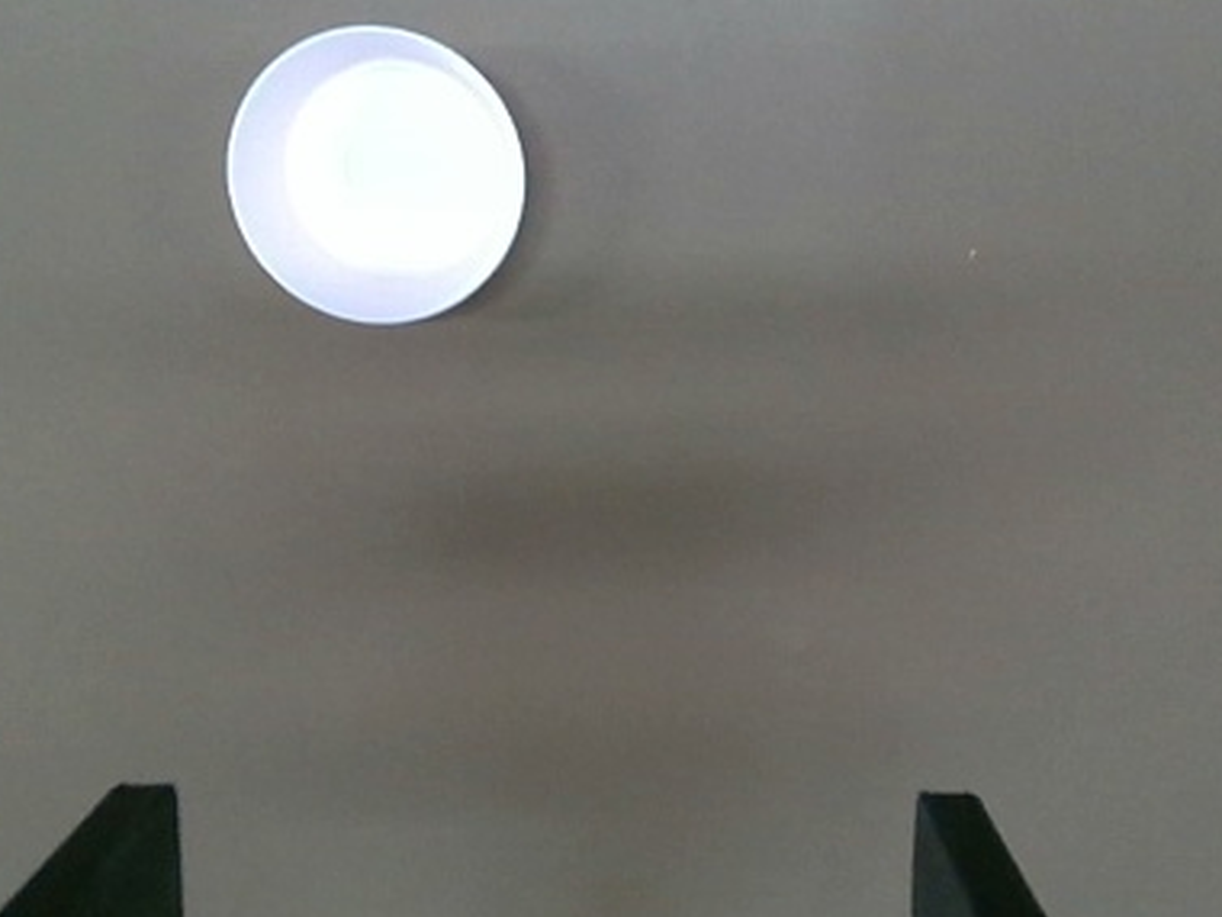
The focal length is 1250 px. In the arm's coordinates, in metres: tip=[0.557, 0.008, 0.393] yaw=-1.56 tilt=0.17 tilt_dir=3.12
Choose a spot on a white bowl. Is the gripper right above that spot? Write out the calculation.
White bowl: at (374, 146)
Spot straight below the gripper: (612, 253)
Gap right in the image ≈ -0.102 m
Gap up in the image ≈ 0.048 m
Image right, in the arm's axes = (cos(yaw), sin(yaw)) = (cos(-1.56), sin(-1.56)) = (0.011, -1.000)
Image up, in the arm's axes = (-sin(yaw), cos(yaw)) = (1.000, 0.011)
Move = gap right × image right + gap up × image up = -0.102 × (0.011, -1.000) + 0.048 × (1.000, 0.011) = (0.047, 0.103) m
Target = tip + move = (0.557, 0.008) + (0.047, 0.103) = (0.604, 0.111) m
Length of the move = √(0.047² + 0.103²) = 0.113 m
Lined up (within 0.02 m)? 0.113 ≥ 0.02, so no
